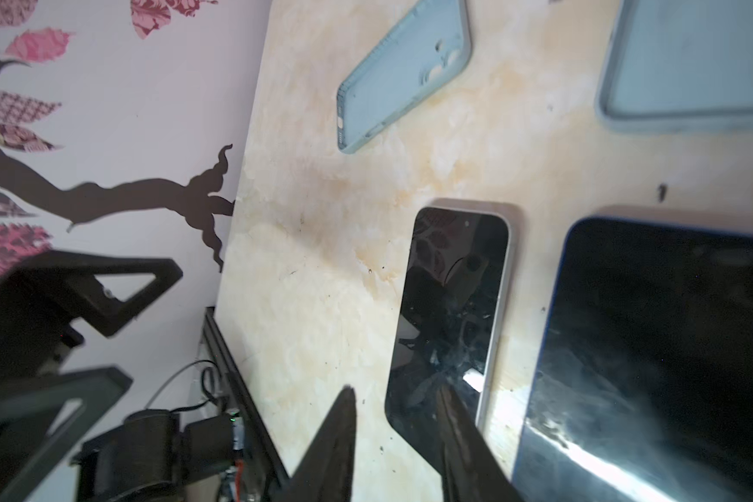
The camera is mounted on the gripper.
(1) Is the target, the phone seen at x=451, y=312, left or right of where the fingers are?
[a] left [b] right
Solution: b
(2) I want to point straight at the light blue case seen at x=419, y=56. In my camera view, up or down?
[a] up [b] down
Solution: a
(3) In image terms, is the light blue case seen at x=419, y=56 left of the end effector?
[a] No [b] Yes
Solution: a
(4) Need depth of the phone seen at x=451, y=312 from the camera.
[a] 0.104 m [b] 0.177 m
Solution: b
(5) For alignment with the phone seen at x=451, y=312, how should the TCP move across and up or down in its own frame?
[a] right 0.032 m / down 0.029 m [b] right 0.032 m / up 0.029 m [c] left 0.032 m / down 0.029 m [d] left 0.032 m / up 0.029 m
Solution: a
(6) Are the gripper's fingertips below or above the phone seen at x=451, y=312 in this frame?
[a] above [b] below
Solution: b
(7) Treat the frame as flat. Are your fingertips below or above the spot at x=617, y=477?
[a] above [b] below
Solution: a
